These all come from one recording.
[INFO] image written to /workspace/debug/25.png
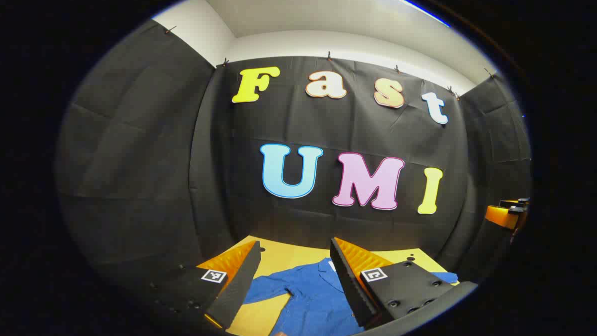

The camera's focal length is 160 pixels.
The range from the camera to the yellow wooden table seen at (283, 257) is 70 cm.
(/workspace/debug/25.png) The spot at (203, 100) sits 86 cm from the camera.
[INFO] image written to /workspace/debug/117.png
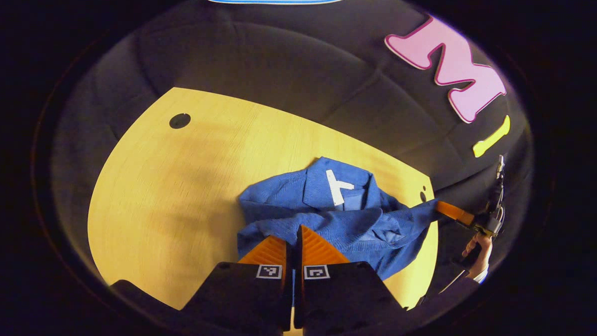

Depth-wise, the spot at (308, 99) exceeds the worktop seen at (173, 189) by 15 cm.
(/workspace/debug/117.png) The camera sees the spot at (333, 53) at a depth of 25 cm.
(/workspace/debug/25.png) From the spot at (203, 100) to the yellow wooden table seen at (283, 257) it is 120 cm.
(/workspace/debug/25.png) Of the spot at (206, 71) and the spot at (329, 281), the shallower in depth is the spot at (329, 281).
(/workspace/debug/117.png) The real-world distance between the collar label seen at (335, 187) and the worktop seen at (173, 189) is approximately 34 cm.
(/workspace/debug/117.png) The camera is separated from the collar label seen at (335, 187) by 35 cm.
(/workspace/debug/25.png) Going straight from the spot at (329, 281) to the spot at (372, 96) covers 108 cm.
